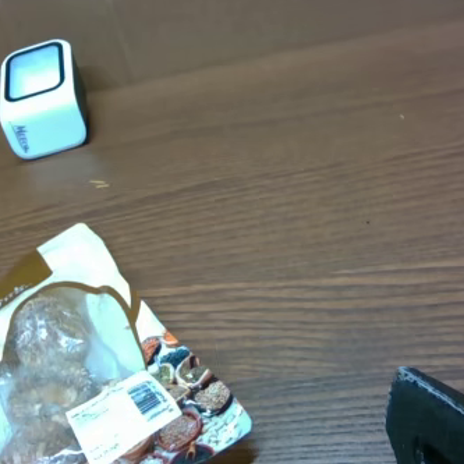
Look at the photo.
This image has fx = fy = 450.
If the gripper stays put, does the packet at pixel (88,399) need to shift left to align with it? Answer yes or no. no
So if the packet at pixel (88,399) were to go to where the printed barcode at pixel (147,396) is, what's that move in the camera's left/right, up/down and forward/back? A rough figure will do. right 0.03m / up 0.01m / back 0.01m
